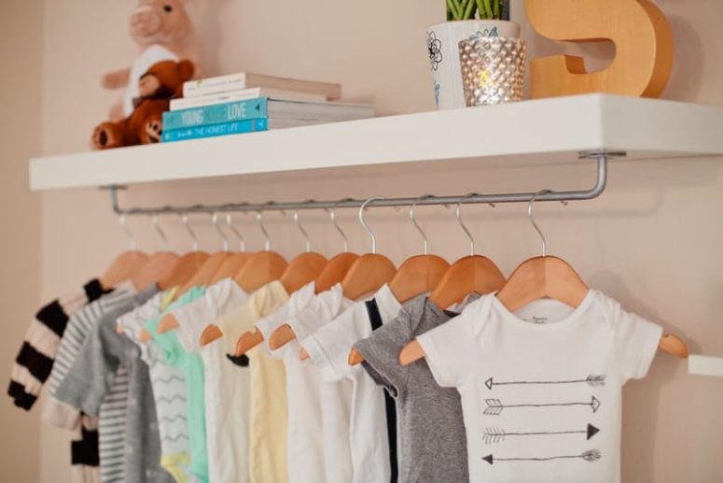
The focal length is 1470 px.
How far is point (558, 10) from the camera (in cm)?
171.6
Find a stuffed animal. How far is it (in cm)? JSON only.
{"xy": [145, 107], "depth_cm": 214.1}
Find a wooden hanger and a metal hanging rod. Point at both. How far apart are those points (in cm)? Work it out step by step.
Wooden hanger: at (542, 286), depth: about 170.5 cm
Metal hanging rod: at (376, 204), depth: about 185.6 cm
Gap in the image plane: about 21.5 cm
Depth gap = 185.6 - 170.5 = 15.1 cm
Total distance = sqrt(gap in the image plane^2 + depth gap^2) = sqrt(21.5^2 + 15.1^2) = 26.3 cm
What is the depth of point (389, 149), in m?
1.69
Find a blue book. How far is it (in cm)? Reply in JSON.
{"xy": [215, 130], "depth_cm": 195.9}
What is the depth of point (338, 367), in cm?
176.4
